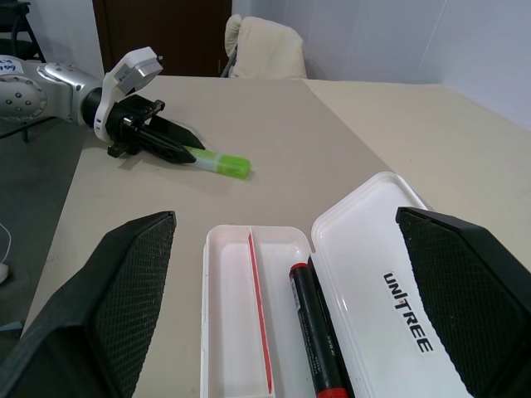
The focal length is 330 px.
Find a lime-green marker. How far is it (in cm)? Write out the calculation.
Location: (227, 165)
Edges: (196, 158), (250, 169)
Apparent size = √((250 - 196)² + (169 - 158)²) = 55 px
Physical size ≈ 6.5 cm
Distance from the camera = focal length × physical size / apparent size = 330 × 6.5 / 55 = 39.0 cm
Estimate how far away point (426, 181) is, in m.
0.425
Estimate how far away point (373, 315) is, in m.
0.218
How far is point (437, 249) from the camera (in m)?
0.081
